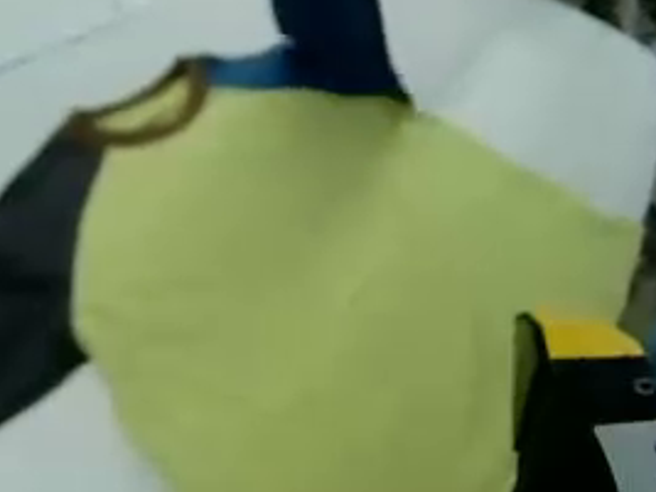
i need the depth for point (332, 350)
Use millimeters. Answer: 314 mm
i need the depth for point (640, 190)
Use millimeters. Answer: 430 mm
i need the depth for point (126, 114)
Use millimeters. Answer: 418 mm
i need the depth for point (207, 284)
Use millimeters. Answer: 331 mm
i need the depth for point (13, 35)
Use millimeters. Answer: 488 mm
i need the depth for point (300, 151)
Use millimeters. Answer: 416 mm
